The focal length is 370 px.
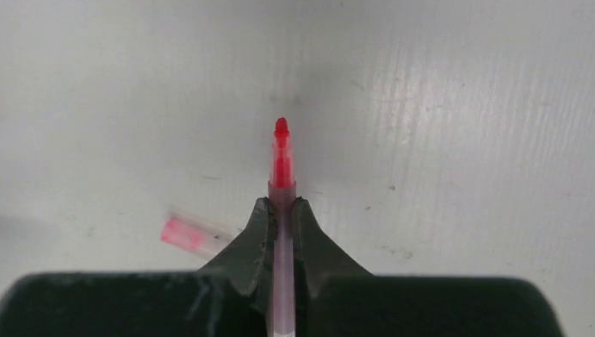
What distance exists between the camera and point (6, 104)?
20.0 cm

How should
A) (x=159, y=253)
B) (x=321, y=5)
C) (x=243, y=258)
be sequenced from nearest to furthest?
(x=243, y=258) < (x=321, y=5) < (x=159, y=253)

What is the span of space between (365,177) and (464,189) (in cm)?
5.0

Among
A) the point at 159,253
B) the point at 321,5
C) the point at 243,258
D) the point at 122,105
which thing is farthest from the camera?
the point at 159,253

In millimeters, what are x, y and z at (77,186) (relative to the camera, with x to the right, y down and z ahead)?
(-127, 10, 210)

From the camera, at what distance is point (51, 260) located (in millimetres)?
227

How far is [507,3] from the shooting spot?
0.163 m

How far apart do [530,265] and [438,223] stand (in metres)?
0.053

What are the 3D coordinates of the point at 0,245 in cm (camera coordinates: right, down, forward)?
(-18.6, 4.8, 22.7)

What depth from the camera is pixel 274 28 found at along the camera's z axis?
0.577ft

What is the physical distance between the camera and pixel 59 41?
187mm

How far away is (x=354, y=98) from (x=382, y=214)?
62 mm

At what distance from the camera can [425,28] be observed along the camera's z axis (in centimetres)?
17.0

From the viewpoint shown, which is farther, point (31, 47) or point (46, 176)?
point (46, 176)

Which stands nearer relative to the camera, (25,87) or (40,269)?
(25,87)

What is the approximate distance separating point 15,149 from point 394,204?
214 mm

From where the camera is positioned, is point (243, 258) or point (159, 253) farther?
point (159, 253)

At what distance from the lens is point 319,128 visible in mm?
187

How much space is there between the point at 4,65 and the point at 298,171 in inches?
6.61

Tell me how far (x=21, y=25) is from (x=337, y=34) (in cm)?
16.3

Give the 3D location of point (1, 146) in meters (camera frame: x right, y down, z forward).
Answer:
(-0.170, -0.013, 0.208)

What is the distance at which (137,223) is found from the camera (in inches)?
8.38

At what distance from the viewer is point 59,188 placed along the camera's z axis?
212 millimetres
